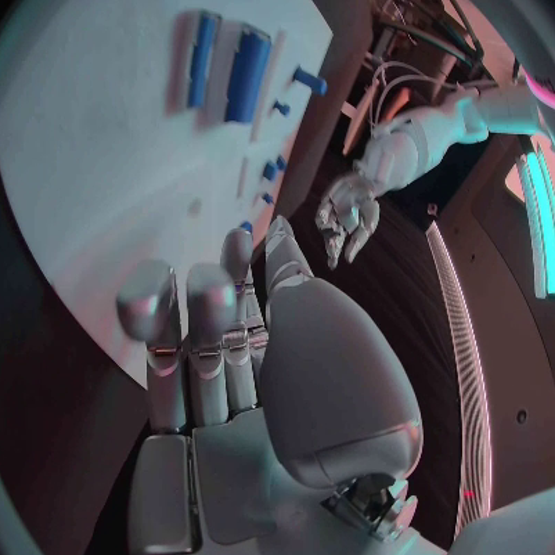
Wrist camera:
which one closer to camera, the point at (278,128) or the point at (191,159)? That would be the point at (191,159).
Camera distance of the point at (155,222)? Roughly 134 millimeters from the viewpoint.
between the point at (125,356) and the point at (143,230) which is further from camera That's the point at (125,356).
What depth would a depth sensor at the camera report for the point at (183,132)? Estimated at 118 millimeters.
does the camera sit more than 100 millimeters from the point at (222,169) Yes
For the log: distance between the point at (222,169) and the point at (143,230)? They're about 102 millimeters apart.
